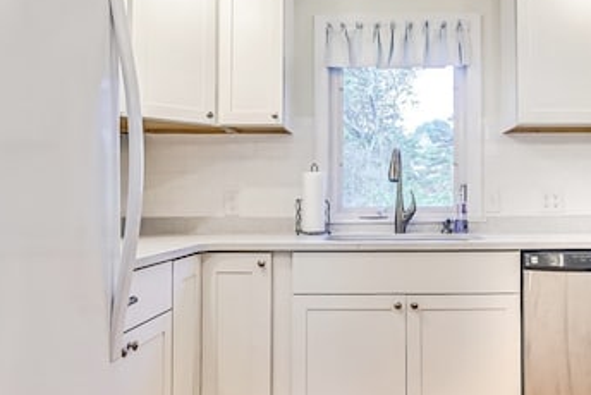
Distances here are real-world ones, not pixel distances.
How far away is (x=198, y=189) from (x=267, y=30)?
35.9 inches

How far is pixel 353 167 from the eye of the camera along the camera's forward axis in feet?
8.53

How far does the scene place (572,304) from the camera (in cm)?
178

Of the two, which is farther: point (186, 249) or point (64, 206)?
point (186, 249)

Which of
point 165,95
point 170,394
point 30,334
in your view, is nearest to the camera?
point 30,334

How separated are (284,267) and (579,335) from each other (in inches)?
49.4

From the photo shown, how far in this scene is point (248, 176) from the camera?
264 centimetres

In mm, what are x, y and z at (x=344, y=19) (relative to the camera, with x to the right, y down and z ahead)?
(285, -965, 2583)

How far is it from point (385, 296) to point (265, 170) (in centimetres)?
103

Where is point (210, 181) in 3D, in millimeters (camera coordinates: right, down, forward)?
(-428, -85, 2665)

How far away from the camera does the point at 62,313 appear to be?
80 centimetres

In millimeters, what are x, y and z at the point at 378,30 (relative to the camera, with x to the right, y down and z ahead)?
(465, -902, 2530)

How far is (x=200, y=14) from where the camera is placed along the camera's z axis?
7.63 ft

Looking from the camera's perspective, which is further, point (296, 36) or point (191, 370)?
point (296, 36)

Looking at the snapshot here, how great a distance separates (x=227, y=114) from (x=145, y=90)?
1.20ft

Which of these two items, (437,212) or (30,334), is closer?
(30,334)

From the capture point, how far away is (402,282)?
6.31ft

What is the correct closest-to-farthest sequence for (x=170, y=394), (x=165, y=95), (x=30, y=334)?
1. (x=30, y=334)
2. (x=170, y=394)
3. (x=165, y=95)

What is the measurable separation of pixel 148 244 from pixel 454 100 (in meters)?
1.70

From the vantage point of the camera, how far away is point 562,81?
211cm

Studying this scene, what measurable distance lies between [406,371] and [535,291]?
63 centimetres

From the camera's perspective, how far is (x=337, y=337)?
1.96m

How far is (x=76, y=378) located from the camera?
0.84 meters
